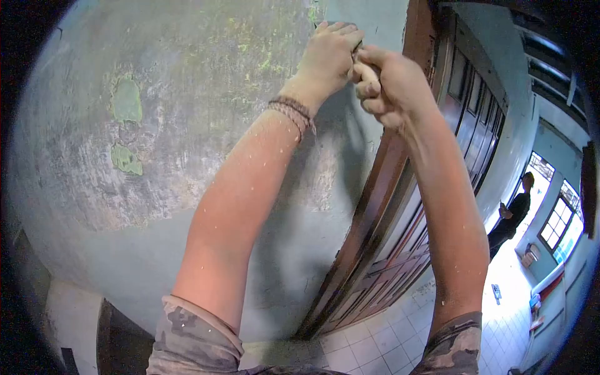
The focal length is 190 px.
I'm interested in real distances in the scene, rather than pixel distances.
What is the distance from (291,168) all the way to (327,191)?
106 millimetres

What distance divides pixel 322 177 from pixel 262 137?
0.23 metres

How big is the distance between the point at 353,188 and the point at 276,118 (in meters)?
0.30

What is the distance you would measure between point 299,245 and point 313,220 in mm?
96

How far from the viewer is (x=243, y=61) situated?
241mm

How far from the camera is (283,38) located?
0.24 metres

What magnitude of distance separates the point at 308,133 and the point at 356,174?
153mm

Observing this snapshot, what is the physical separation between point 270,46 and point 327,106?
150 millimetres

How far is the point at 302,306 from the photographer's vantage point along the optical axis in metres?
0.75

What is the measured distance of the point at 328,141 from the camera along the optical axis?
363 mm

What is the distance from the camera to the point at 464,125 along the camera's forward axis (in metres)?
0.39

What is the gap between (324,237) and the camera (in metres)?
0.52

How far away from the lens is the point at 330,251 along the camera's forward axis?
0.56 m

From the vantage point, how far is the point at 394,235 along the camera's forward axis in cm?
55.0

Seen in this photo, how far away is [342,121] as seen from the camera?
34.7 centimetres

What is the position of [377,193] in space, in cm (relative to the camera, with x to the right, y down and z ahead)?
(19.3, 0.8, 46.5)

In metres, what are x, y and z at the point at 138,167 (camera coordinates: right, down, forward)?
(-0.306, -0.042, 0.262)

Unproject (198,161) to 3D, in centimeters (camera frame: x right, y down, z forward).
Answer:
(-18.3, -5.1, 30.6)
